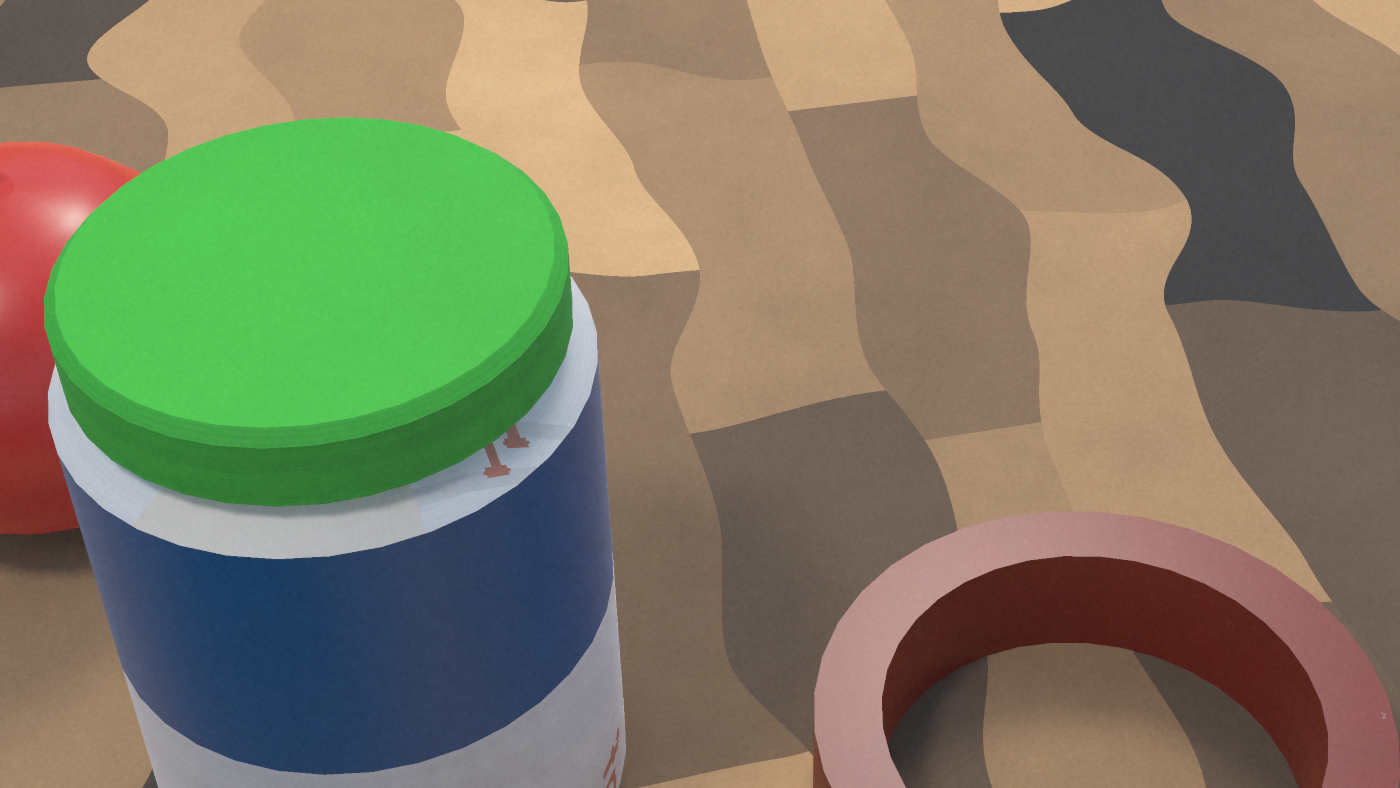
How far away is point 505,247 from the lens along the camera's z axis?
1.067 ft

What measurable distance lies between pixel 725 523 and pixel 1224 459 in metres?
0.106

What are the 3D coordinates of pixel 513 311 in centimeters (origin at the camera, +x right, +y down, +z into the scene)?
(-2.7, -1.2, 31.4)

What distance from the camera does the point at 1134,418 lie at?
47.0 centimetres

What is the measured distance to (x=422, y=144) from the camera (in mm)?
345

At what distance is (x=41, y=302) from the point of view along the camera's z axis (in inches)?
15.94

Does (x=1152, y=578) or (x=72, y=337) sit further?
(x=1152, y=578)

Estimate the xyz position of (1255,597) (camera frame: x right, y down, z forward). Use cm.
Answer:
(10.1, 3.7, 39.8)

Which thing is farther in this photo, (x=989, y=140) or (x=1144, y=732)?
(x=989, y=140)

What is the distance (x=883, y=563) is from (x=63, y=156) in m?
0.180

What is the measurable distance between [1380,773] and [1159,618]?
5.7 cm

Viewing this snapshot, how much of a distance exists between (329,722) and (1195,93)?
319 mm

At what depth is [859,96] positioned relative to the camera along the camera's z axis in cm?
56.3

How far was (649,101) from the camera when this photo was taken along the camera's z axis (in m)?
0.563

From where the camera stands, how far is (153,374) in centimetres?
30.6

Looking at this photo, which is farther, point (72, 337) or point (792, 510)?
point (792, 510)

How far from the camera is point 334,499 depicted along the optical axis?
304 mm

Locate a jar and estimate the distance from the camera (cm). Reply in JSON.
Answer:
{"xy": [343, 464], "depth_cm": 30.0}
